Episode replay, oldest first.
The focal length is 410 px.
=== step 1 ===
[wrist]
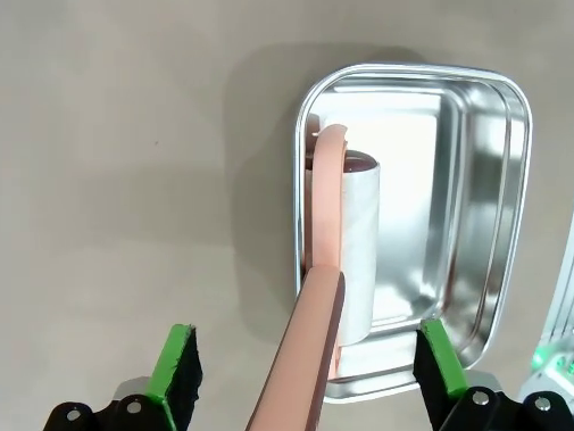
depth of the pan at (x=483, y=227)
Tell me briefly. Somewhere near 23.0 cm.
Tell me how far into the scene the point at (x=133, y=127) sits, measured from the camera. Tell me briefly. Roughly 20.5 cm.
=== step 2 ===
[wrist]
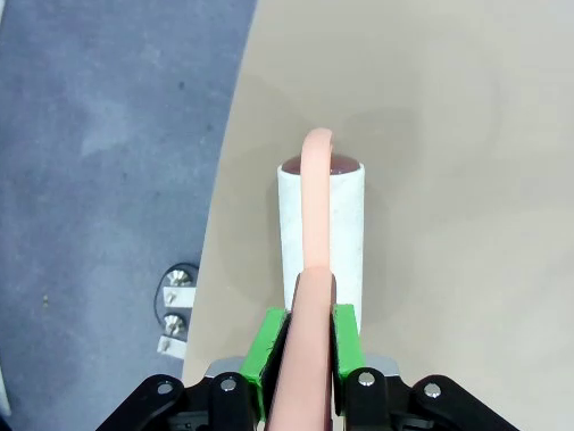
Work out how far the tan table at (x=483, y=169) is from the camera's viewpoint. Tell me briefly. Maybe 24.2 cm.
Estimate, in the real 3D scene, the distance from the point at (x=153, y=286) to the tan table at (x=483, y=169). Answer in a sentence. It's about 115.9 cm.
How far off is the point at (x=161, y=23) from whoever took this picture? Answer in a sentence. It's 102.5 cm away.
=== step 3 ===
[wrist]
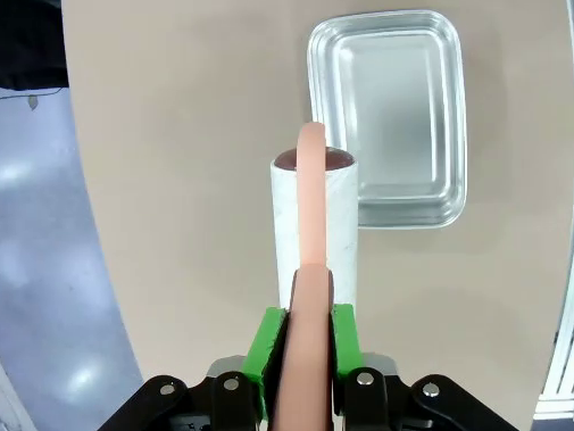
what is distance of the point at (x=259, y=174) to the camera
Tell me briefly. Estimated at 44.2 cm.
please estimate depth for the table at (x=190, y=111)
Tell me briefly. About 44.6 cm from the camera.
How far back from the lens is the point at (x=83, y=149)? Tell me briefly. Estimated at 51.6 cm.
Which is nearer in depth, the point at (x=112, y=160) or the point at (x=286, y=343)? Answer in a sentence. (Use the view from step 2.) The point at (x=286, y=343) is nearer the lens.
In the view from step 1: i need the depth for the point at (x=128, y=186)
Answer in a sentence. Its depth is about 21.4 cm.
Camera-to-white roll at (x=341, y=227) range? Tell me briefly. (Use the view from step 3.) 19.2 cm from the camera.
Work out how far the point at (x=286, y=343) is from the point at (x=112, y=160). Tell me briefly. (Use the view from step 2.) Estimated: 112.9 cm.
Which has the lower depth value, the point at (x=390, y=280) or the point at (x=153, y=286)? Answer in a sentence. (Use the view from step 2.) The point at (x=390, y=280) is closer.
